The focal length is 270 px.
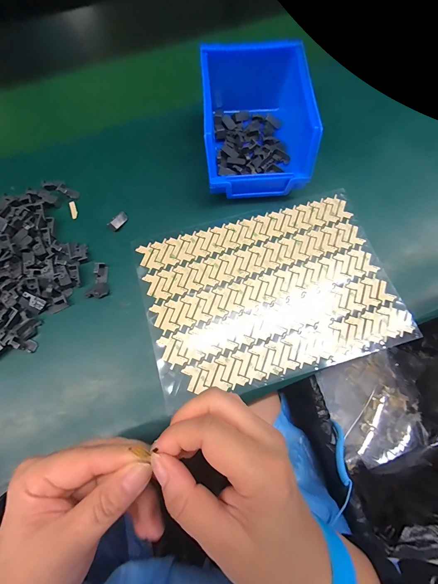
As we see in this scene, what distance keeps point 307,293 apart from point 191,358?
13.5 centimetres

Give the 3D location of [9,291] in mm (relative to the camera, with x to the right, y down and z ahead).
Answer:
(-208, -1, 268)

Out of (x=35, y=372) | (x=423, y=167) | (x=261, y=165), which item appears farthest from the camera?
(x=423, y=167)

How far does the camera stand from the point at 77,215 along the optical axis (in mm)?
308

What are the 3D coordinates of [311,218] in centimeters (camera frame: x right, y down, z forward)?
(10.3, -8.2, 30.1)

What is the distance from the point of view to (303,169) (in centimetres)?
27.0

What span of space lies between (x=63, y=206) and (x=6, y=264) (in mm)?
87

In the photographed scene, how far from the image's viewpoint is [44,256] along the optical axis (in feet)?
0.922

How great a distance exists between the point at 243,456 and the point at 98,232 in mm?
266

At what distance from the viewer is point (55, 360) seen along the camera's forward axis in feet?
0.865

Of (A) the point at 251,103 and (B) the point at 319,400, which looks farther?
(B) the point at 319,400

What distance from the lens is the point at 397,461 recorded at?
53.0 cm

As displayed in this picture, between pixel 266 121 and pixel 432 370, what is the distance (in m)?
0.569

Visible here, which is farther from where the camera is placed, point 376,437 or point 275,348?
point 376,437

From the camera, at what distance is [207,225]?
0.302m

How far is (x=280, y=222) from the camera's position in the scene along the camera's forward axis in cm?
30.0

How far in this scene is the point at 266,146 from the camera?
313mm

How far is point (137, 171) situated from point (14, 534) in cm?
32.5

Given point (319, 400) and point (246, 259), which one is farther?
point (319, 400)

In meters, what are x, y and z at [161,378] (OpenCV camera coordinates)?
(-0.054, 0.082, 0.254)

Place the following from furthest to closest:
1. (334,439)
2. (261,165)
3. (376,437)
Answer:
(376,437)
(334,439)
(261,165)

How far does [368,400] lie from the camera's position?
60.0 centimetres

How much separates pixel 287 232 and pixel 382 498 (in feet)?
1.526
